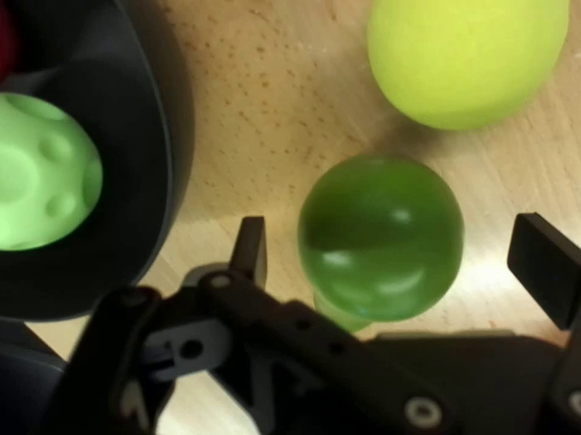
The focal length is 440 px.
### Is the green pear seen at [381, 237] or the light green fruit seen at [14, 171] the nearer one?
the green pear

### Measure how far the spot at pixel [200, 61] and the spot at pixel [483, 352] are from each other. I need it in inches.
6.4 inches

### From where this photo was taken, how far away is the spot at pixel [370, 89]? I need it in inches.
7.1 inches

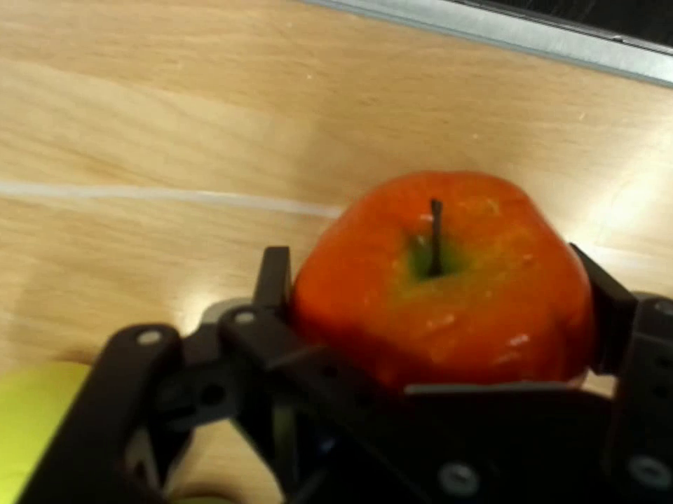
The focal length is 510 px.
### Is the spot at pixel [189, 416] or the yellow ball seen at [5, 435] the nearer one?
the spot at pixel [189, 416]

### Measure how far the yellow ball seen at [5, 435] and the spot at pixel [661, 260] are from each other. I need it in inches.
8.4 inches

### From where this photo was taken, how far away is the spot at pixel [67, 158]? I need it in inches.
6.3 inches

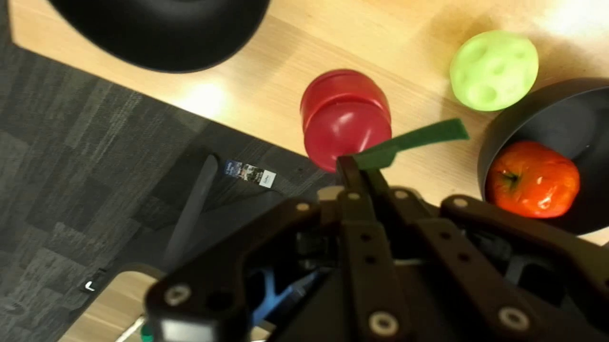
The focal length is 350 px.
### Is the apple seen at [535, 182] or the spot at pixel [168, 180] the nearer one?
the apple seen at [535, 182]

### Measure how far the apple seen at [535, 182] and the spot at pixel [107, 258] are from each other. I need it in inches.
81.9 inches

### From where this photo was taken, how far away is the spot at pixel [548, 208]? I need it in inches.
12.8 inches

